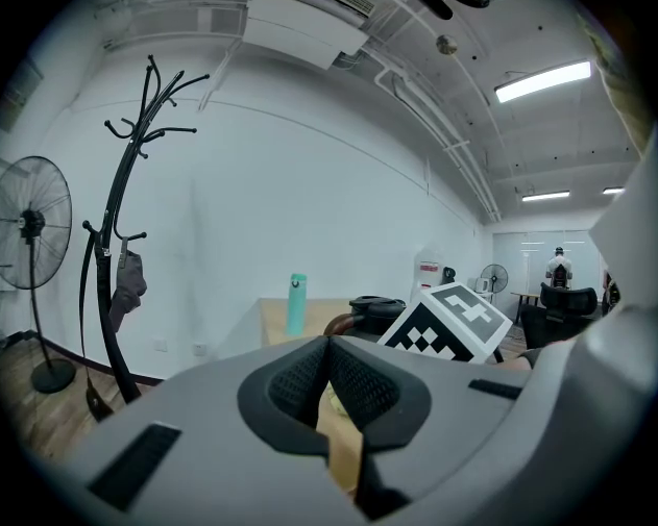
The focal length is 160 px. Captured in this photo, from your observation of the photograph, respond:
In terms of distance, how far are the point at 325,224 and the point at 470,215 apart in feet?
14.429

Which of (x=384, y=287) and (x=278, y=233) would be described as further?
(x=384, y=287)

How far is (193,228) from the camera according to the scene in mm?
817

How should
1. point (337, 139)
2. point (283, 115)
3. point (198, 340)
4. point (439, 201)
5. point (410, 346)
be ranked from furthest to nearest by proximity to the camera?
point (439, 201) → point (337, 139) → point (283, 115) → point (198, 340) → point (410, 346)

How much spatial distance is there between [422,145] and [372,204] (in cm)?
188.9

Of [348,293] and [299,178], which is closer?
[299,178]

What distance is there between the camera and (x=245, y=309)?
3.307 feet

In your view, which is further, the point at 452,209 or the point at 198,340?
the point at 452,209

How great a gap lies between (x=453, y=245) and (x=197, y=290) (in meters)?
3.754

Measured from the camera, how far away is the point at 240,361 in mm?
68

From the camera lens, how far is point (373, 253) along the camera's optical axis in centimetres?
155.5

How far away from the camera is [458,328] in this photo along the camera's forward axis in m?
0.081

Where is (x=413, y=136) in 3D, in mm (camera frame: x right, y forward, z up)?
(1359, 1931, 2014)

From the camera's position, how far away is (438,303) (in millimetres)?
99

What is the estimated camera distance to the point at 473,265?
3453 millimetres

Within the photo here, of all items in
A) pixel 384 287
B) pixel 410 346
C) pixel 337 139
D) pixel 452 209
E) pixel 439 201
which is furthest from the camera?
pixel 452 209

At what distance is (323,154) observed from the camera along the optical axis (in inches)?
48.46

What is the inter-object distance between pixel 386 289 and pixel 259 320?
1304 millimetres

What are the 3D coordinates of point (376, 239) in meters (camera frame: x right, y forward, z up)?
(0.492, 1.568, 0.245)

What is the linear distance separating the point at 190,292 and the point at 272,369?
1.165 meters

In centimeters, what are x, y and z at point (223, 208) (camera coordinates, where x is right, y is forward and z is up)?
(-70.2, 90.4, 35.9)

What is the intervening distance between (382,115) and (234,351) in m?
3.076

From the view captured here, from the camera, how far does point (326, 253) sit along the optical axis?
1.298 meters
